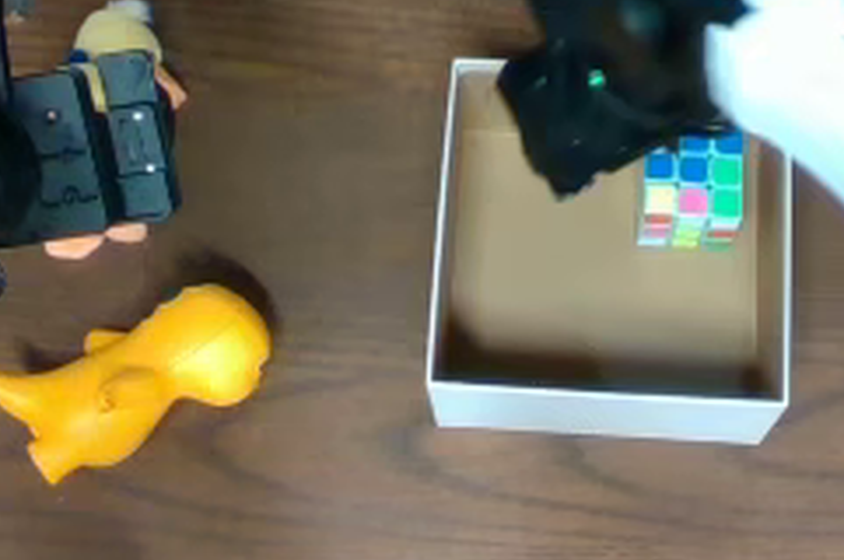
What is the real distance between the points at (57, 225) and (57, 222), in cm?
0.1
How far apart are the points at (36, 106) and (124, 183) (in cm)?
4.7
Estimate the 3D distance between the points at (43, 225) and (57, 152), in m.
0.030
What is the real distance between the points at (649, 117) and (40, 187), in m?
0.258
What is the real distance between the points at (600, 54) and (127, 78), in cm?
19.9
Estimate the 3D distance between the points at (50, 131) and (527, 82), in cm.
22.0
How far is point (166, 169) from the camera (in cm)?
62.9
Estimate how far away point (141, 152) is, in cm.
62.6
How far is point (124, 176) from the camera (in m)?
0.630
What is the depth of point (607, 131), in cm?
72.7
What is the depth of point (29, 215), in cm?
61.6
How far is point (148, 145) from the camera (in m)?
0.625
